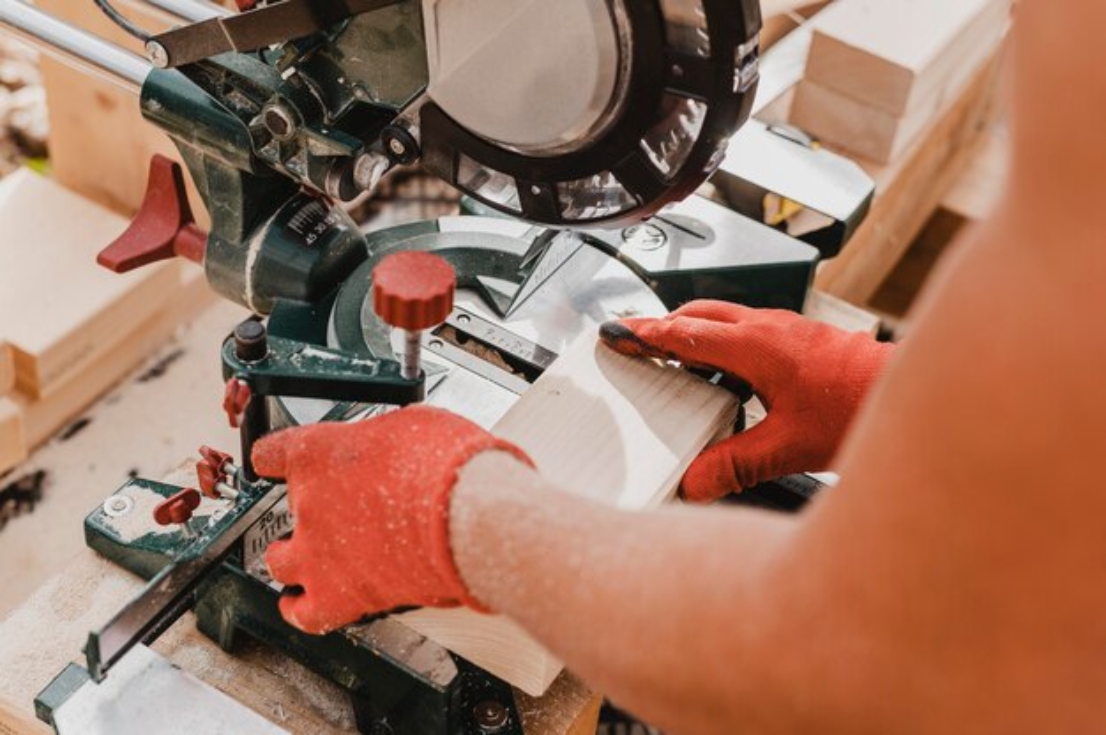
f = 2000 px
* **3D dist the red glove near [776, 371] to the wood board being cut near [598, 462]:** 12.6 cm.
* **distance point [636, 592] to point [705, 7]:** 31.6 cm.
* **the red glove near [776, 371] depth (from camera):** 114.8 cm.
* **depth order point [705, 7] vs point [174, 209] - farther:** Point [174, 209].
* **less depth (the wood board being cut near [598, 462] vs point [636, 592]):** Point [636, 592].
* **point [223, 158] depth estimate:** 116.6 cm.
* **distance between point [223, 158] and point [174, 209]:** 8.7 cm.
